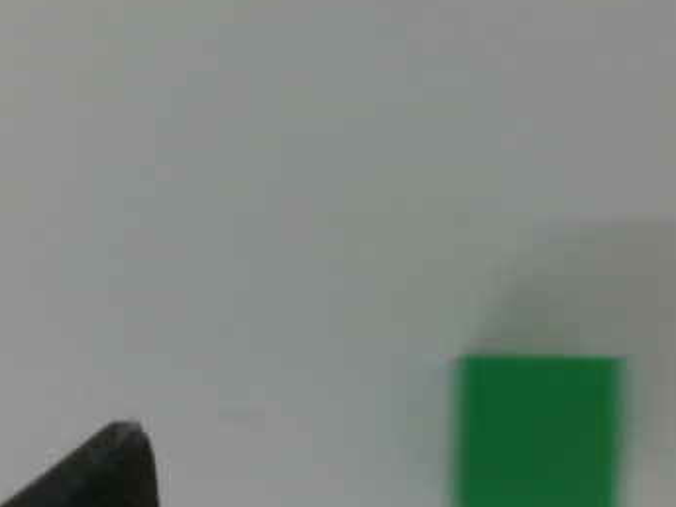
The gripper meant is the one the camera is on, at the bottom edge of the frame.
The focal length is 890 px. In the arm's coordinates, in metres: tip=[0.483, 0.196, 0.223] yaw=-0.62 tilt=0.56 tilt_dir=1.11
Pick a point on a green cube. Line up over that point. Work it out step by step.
Green cube: pixel (537, 439)
Where the gripper would land: (450, 450)
Error right in the picture ≈ 0.027 m
Error up in the picture ≈ 0.005 m
Picture right, in the arm's axes = (cos(yaw), sin(yaw)) = (cos(-0.62), sin(-0.62)) = (0.814, -0.581)
Picture up, in the arm's axes = (-sin(yaw), cos(yaw)) = (0.581, 0.814)
Move = error right * picture right + error up * picture up = 0.027 * (0.814, -0.581) + 0.005 * (0.581, 0.814) = (0.025, -0.012) m
Goal = tip + move = (0.483, 0.196) + (0.025, -0.012) = (0.508, 0.184) m
Length of the move = sqrt(0.025^2 + (-0.012)^2) = 0.028 m
Lined up already (within 0.02 m)? 0.028 >= 0.02, so no
